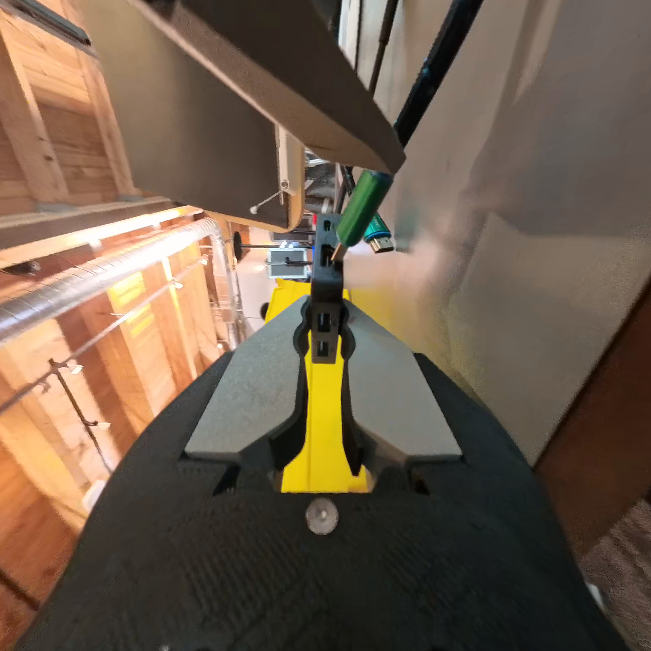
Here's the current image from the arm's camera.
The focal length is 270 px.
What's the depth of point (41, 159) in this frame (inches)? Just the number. 95.8
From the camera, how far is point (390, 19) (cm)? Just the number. 16.9
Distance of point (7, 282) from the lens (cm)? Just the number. 230.1
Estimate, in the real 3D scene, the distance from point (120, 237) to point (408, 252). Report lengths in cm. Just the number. 428.0
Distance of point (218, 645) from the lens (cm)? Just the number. 3.7
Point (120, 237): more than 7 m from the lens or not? No.
